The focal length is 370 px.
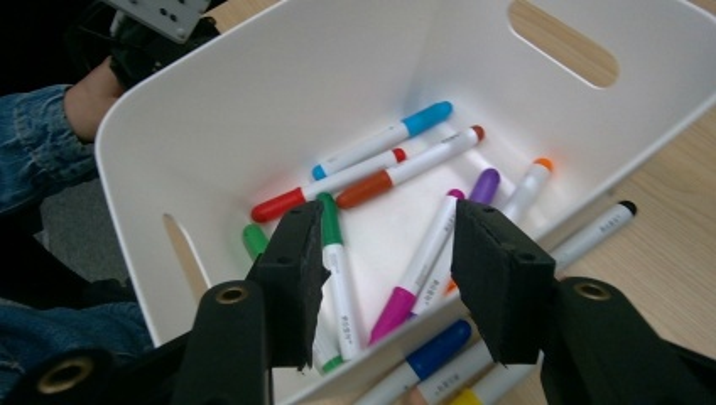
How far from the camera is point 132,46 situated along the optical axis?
27.4 centimetres

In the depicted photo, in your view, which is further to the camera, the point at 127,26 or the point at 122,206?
the point at 127,26

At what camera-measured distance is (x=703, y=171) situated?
0.27 meters

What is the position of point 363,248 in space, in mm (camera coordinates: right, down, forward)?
(5, 35, 280)

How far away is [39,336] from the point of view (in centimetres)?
25.5

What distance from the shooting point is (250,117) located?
0.24 metres

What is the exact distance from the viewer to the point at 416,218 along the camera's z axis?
0.933ft

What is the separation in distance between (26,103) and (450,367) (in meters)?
0.41

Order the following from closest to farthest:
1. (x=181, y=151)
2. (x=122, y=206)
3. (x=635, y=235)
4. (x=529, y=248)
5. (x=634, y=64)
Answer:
(x=529, y=248)
(x=122, y=206)
(x=634, y=64)
(x=181, y=151)
(x=635, y=235)

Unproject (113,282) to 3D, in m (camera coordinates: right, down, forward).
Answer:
(-0.275, 0.091, 0.412)

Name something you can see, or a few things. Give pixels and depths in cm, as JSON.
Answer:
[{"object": "markers", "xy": [363, 169], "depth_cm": 29.6}, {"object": "black-capped marker", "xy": [591, 232], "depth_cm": 25.2}, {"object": "bin", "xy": [210, 127], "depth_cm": 23.2}]

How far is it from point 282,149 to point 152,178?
0.10 metres

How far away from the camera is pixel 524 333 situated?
0.242 feet

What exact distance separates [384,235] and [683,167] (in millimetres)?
233

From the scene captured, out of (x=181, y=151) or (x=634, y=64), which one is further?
(x=181, y=151)

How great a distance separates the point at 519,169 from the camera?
0.28 m

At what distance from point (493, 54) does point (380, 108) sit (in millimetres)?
95

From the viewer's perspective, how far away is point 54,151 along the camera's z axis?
12.76 inches
